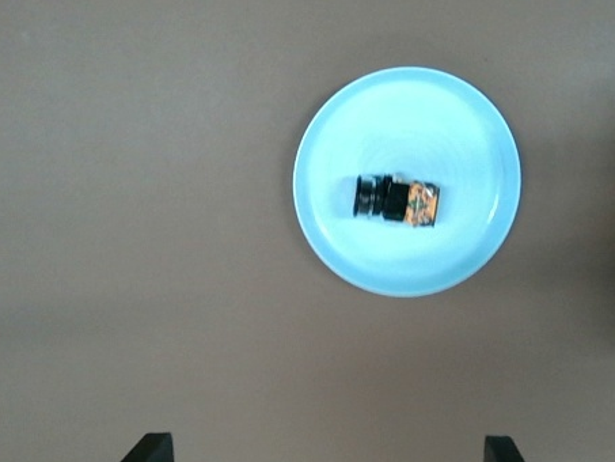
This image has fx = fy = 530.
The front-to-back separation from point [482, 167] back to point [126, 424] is 3.2 inches.
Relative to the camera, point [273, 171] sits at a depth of 17.9 inches.
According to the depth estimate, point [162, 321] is 19.3 inches from the camera.
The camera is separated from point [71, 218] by 18.8 inches.
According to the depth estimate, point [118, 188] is 18.5 inches from the camera.
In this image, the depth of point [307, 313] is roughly 18.8 inches.
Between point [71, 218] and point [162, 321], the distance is 4.7 inches.
